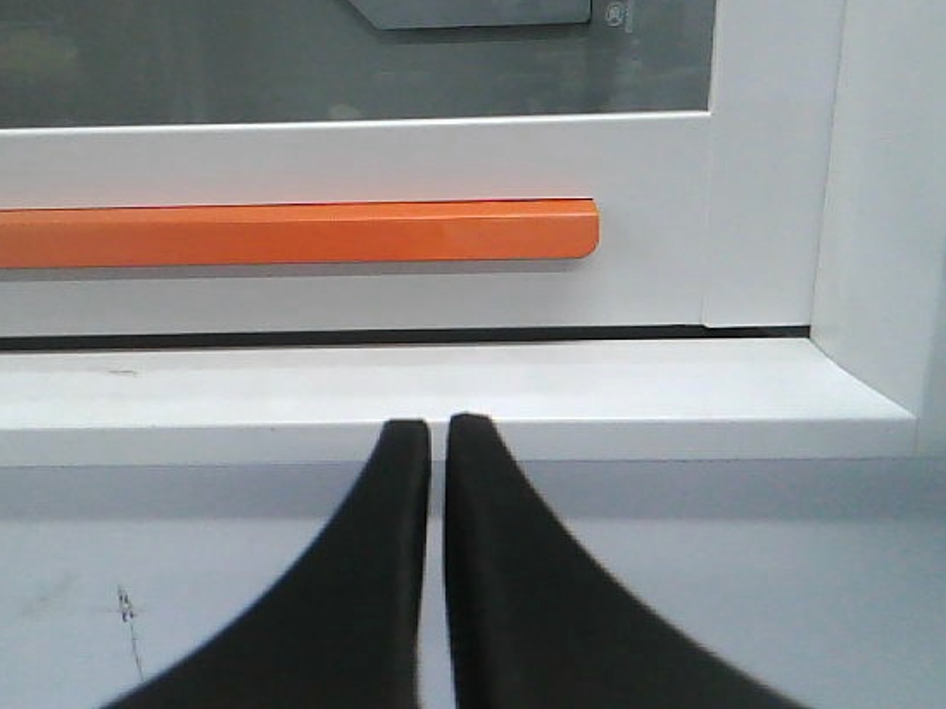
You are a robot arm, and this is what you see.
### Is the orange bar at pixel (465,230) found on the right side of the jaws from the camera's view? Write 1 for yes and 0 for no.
1

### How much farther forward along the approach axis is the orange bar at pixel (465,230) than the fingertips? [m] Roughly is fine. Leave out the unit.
0.27

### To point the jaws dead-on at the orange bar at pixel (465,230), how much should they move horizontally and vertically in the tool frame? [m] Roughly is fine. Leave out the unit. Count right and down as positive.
(0.01, 0.05)

